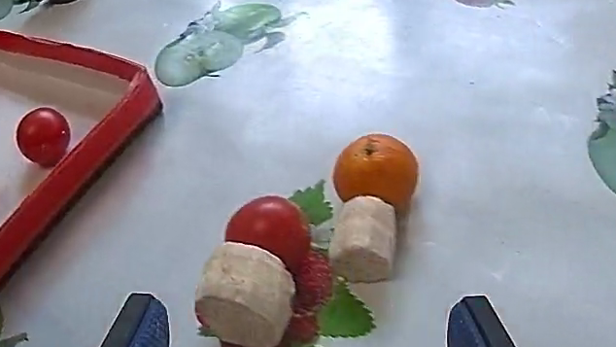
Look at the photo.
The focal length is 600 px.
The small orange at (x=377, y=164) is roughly 3 centimeters across.
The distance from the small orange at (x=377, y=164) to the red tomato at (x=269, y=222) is 5 centimeters.
